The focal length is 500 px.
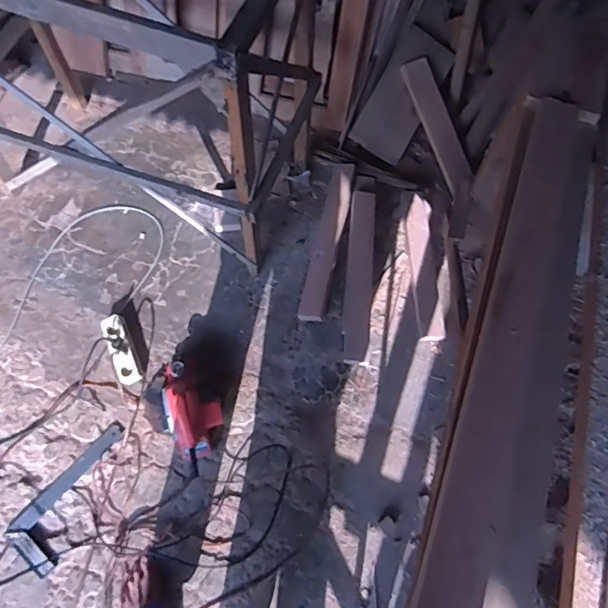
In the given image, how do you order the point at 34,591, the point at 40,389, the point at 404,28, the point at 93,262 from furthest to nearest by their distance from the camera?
the point at 404,28
the point at 93,262
the point at 40,389
the point at 34,591

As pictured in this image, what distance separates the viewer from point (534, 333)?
2.419 ft

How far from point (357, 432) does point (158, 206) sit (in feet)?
3.050

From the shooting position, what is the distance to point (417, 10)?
170.4 centimetres

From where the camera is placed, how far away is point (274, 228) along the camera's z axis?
64.45 inches

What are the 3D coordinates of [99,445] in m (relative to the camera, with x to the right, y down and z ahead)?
(-0.543, 0.377, 1.316)

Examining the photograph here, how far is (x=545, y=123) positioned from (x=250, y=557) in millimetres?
1154

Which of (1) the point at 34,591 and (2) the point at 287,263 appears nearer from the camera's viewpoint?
(1) the point at 34,591

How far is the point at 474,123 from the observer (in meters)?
1.703

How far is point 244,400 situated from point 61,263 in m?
0.727

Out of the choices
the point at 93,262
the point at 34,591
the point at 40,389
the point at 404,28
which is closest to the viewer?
the point at 34,591

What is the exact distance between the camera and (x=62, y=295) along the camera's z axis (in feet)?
4.897

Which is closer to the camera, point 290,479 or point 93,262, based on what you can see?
point 290,479

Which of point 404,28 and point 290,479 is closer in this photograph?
point 290,479

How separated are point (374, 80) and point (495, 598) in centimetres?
159.9

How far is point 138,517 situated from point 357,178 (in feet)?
3.910

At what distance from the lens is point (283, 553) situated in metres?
1.226

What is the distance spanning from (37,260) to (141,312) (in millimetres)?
410

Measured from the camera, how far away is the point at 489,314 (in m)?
0.748

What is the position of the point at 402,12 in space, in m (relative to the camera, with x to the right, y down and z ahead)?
(0.325, -0.967, 1.642)

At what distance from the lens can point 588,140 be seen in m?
0.907

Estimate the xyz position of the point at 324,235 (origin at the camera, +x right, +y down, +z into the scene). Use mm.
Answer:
(64, -215, 1567)

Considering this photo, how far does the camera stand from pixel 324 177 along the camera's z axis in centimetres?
166.4
